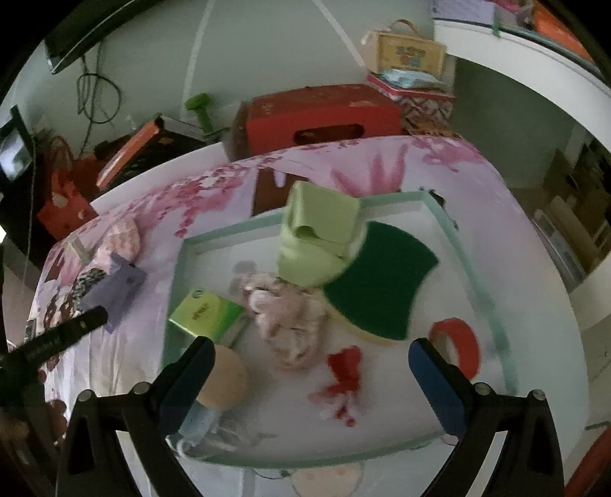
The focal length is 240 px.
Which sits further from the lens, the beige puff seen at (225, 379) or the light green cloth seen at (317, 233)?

That would be the light green cloth.

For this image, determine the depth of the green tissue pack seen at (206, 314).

Its depth is about 19.4 centimeters.

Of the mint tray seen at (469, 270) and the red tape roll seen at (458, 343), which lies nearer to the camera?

The red tape roll is nearer.

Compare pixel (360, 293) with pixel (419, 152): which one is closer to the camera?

I'd say pixel (360, 293).

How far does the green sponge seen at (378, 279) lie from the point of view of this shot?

Roughly 17.9 centimeters from the viewpoint.

